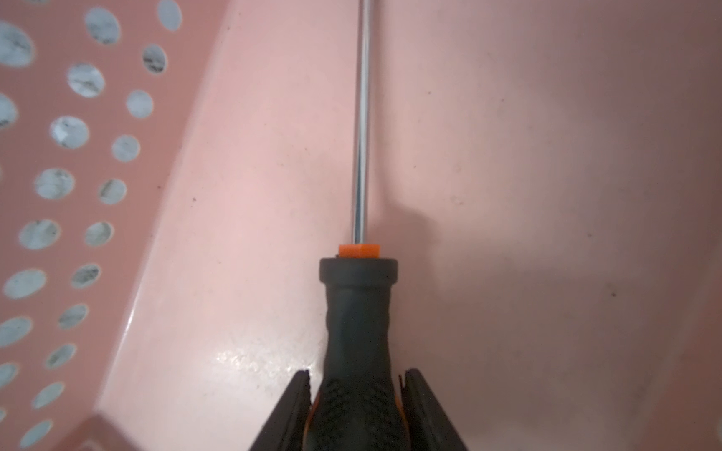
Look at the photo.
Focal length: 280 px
Is pixel <86, 439> or pixel <457, 355> the nearer one?
pixel <457, 355>
From where the camera sits, does pixel <176, 240> lie nearer than pixel <606, 398>? (yes/no)
No
How much more remote from the camera is pixel <140, 294> than pixel <554, 316>? Measure in meters. Number only.
0.022
camera to pixel <186, 59> distance pls
Measure in meters. Number only.
0.102
how far apart pixel <186, 59> and pixel <554, 316>
Measure in meters. Number only.
0.156
